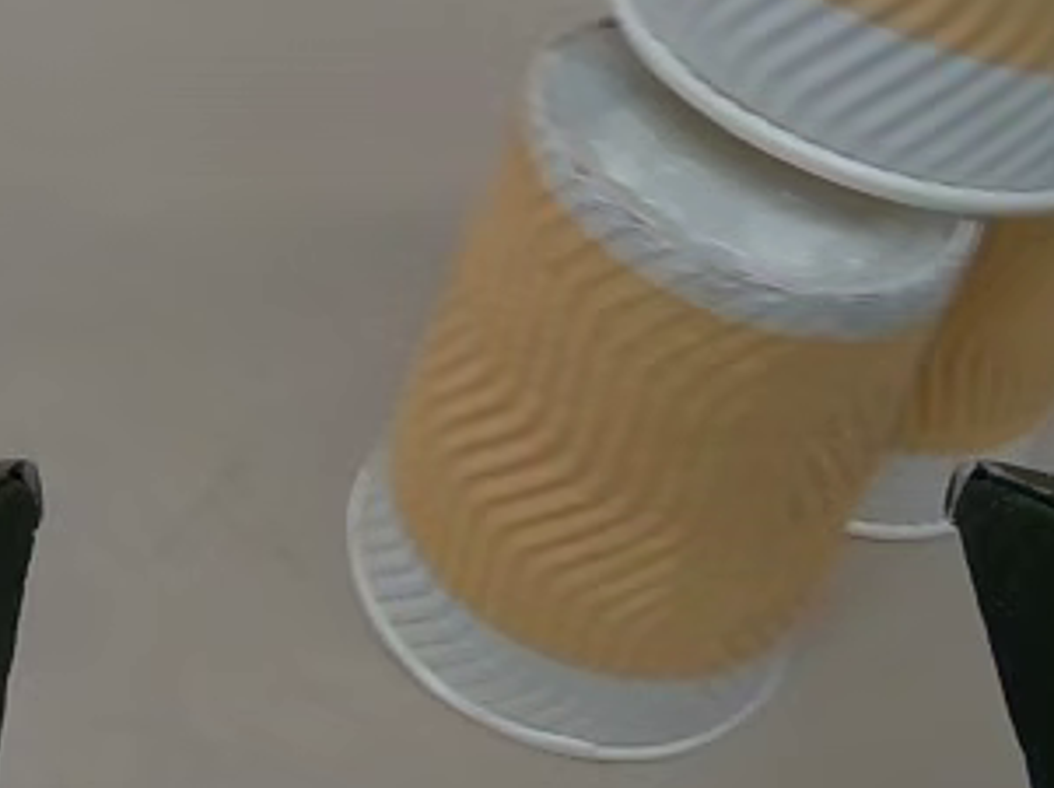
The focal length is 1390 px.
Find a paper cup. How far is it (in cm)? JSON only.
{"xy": [660, 383], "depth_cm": 15.4}
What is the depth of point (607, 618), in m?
0.179
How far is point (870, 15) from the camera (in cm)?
13.8
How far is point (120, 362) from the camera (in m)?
0.230
